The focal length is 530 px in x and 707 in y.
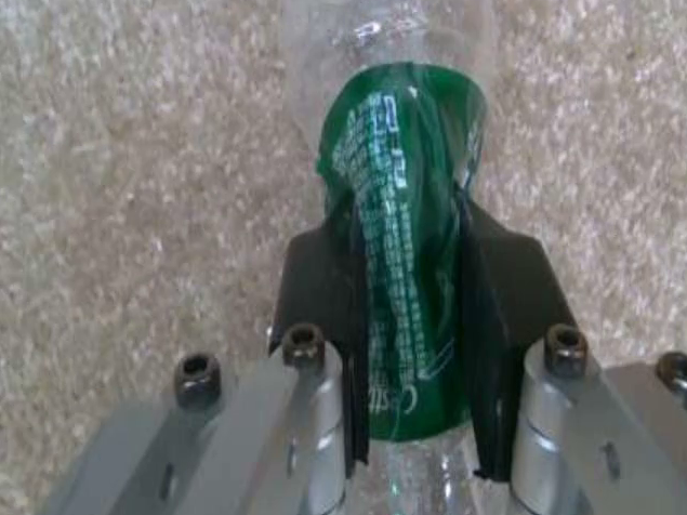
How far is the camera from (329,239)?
4.48 inches

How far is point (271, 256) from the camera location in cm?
15.3

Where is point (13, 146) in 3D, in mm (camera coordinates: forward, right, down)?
(142, -89, -22)

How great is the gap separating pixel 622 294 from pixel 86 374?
16.7cm

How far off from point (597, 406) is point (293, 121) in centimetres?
10.6

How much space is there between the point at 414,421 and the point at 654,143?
130mm

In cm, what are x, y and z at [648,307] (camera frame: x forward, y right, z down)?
(17.7, 10.5, 1.3)

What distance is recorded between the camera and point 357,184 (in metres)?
0.117

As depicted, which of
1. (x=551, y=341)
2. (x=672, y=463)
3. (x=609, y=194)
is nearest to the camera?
(x=672, y=463)

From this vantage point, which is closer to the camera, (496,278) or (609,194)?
(496,278)

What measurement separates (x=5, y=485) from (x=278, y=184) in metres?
0.091

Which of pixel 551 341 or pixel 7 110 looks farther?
pixel 7 110

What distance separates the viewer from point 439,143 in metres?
0.118

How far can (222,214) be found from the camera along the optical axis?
0.151 metres

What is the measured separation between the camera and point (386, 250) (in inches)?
4.50

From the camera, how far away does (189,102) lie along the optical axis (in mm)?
151

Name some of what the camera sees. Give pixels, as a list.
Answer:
- crushed clear bottle (400, 196)

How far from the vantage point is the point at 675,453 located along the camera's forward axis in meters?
0.063
